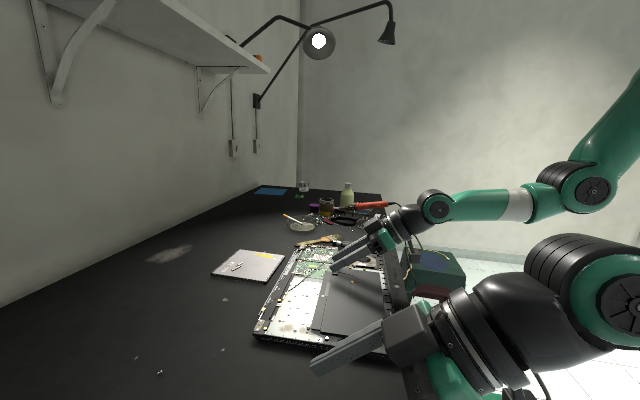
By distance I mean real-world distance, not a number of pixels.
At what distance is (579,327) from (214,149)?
116.4cm

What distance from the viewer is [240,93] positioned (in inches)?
50.51

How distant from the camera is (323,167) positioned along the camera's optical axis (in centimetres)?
246.2

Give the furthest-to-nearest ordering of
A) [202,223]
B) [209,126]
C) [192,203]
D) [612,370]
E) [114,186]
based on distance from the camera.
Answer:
[612,370] > [209,126] > [192,203] > [202,223] > [114,186]

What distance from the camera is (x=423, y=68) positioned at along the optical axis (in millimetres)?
2123

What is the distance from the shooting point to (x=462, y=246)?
2.420m

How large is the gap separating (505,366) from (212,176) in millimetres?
1125

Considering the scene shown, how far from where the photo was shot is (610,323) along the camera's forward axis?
0.145 m

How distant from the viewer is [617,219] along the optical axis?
215.0cm

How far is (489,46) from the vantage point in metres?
2.012

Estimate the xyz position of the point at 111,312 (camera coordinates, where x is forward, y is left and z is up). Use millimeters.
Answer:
(455, 372, -201)

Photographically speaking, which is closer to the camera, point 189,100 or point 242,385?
point 242,385

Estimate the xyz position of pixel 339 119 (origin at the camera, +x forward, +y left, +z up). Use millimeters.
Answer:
(2332, -178, 736)

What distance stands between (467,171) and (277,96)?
1736 mm

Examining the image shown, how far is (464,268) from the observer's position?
7.355 feet

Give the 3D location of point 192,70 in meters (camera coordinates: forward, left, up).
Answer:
(0.922, 0.461, 0.468)

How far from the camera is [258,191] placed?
1.425 meters

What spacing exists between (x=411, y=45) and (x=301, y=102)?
1028 millimetres

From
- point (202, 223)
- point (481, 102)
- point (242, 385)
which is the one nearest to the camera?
point (242, 385)

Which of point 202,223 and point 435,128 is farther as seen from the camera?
point 435,128

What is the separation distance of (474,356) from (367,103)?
232.1cm

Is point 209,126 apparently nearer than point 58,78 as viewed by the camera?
No

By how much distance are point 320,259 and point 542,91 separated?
8.052ft
